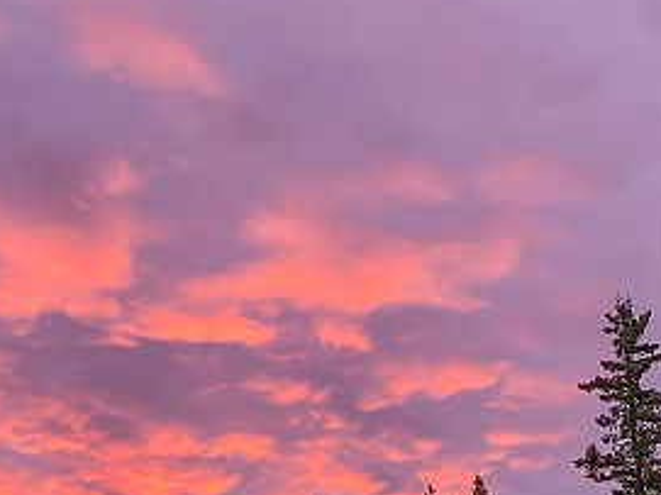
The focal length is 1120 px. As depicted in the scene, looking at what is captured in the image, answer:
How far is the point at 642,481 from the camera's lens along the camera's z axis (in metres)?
40.0

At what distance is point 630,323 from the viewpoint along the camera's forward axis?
1668 inches

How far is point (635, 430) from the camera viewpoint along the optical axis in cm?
4096

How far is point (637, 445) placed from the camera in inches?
1599
